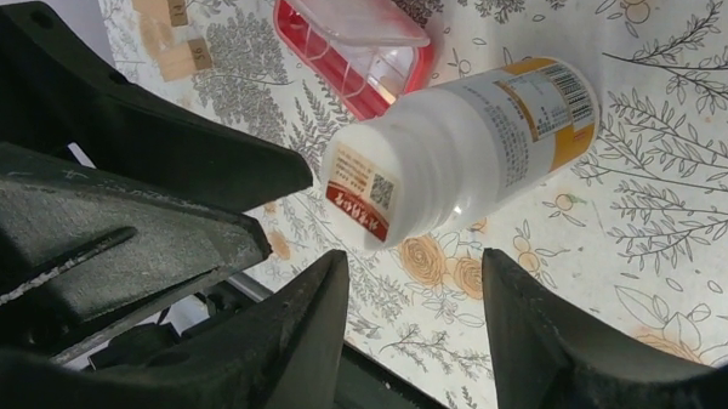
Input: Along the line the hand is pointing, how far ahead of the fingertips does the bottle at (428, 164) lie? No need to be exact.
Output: Approximately 2cm.
